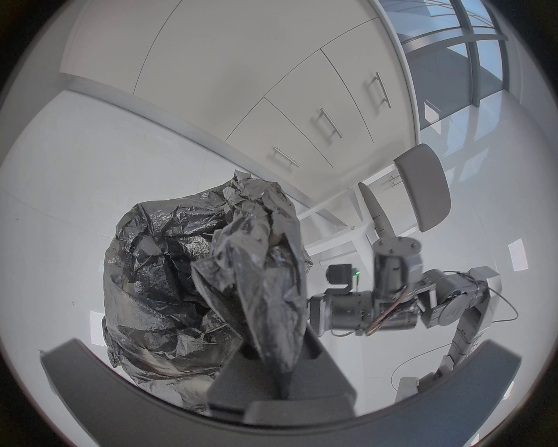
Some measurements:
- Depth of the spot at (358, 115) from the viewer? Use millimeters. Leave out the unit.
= 436
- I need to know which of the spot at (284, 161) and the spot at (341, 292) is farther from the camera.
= spot at (284, 161)
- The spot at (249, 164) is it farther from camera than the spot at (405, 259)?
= Yep.
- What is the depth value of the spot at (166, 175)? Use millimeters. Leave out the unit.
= 396
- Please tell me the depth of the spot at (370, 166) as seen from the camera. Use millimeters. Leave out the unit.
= 680
